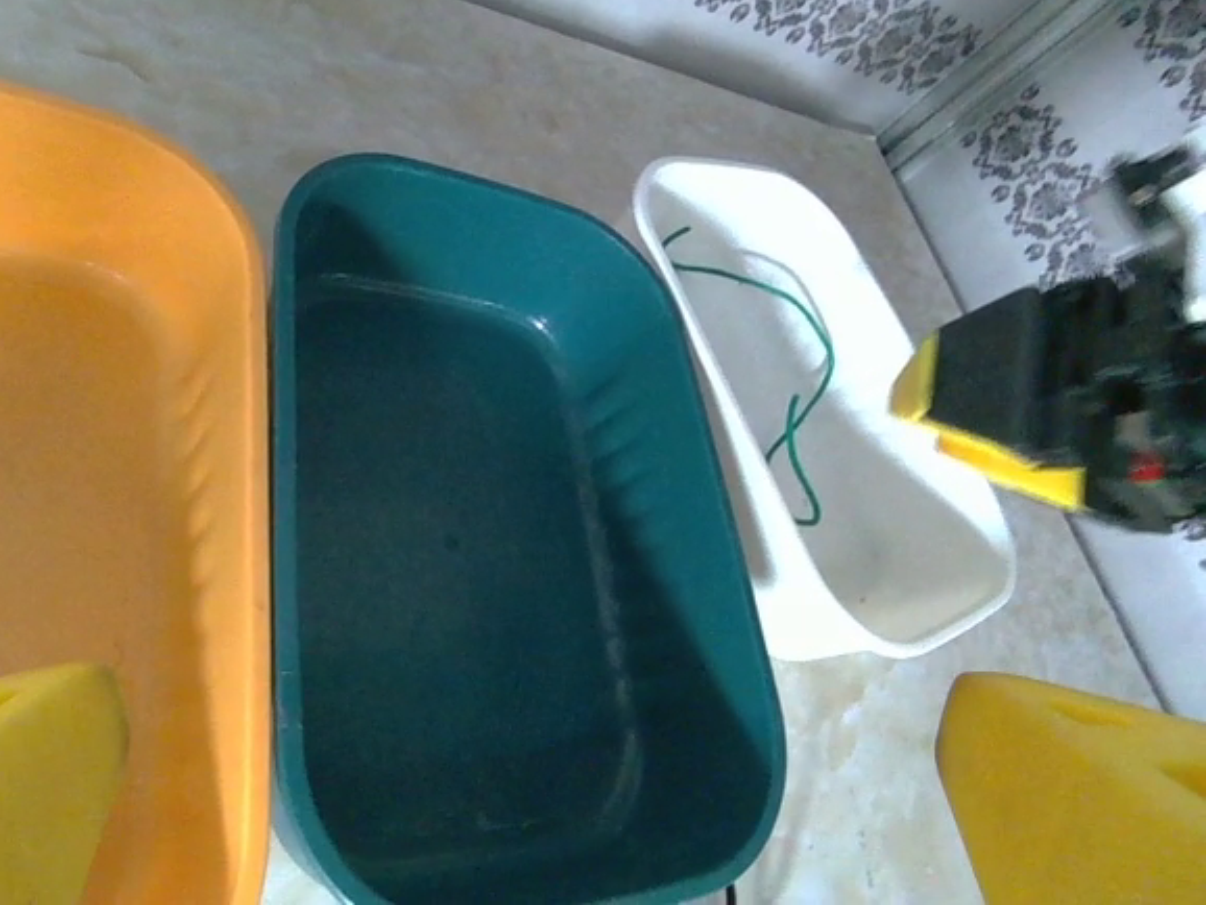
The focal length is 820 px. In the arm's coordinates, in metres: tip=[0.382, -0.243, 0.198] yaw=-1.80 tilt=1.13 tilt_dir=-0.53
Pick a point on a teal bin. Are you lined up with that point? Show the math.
Teal bin: pixel (497, 530)
Going straight down, the gripper lands at: (239, 822)
Error right in the picture ≈ 0.092 m
Error up in the picture ≈ 0.116 m
Picture right, in the arm's axes = (cos(yaw), sin(yaw)) = (cos(-1.80), sin(-1.80)) = (-0.227, -0.974)
Picture up, in the arm's axes = (-sin(yaw), cos(yaw)) = (0.974, -0.227)
Move = error right · picture right + error up · picture up = 0.092 · (-0.227, -0.974) + 0.116 · (0.974, -0.227) = (0.092, -0.116) m
Target = tip + move = (0.382, -0.243) + (0.092, -0.116) = (0.474, -0.359) m
Distance to move = √(0.092² + (-0.116)²) = 0.148 m
Lined up (within 0.02 m)? 0.148 ≥ 0.02, so no
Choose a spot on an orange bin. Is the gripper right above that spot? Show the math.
Orange bin: pixel (59, 426)
Going straight down, the gripper lands at: (239, 822)
Error right in the picture ≈ -0.062 m
Error up in the picture ≈ 0.112 m
Picture right, in the arm's axes = (cos(yaw), sin(yaw)) = (cos(-1.80), sin(-1.80)) = (-0.227, -0.974)
Picture up, in the arm's axes = (-sin(yaw), cos(yaw)) = (0.974, -0.227)
Move = error right · picture right + error up · picture up = -0.062 · (-0.227, -0.974) + 0.112 · (0.974, -0.227) = (0.123, 0.035) m
Target = tip + move = (0.382, -0.243) + (0.123, 0.035) = (0.505, -0.208) m
Distance to move = √(0.123² + 0.035²) = 0.128 m
Lined up (within 0.02 m)? 0.128 ≥ 0.02, so no
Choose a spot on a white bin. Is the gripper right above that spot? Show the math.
White bin: pixel (873, 572)
Going straight down, the gripper lands at: (239, 822)
Error right in the picture ≈ 0.315 m
Error up in the picture ≈ 0.147 m
Picture right, in the arm's axes = (cos(yaw), sin(yaw)) = (cos(-1.80), sin(-1.80)) = (-0.227, -0.974)
Picture up, in the arm's axes = (-sin(yaw), cos(yaw)) = (0.974, -0.227)
Move = error right · picture right + error up · picture up = 0.315 · (-0.227, -0.974) + 0.147 · (0.974, -0.227) = (0.072, -0.340) m
Target = tip + move = (0.382, -0.243) + (0.072, -0.340) = (0.454, -0.583) m
Distance to move = √(0.072² + (-0.340)²) = 0.348 m
Lined up (within 0.02 m)? 0.348 ≥ 0.02, so no
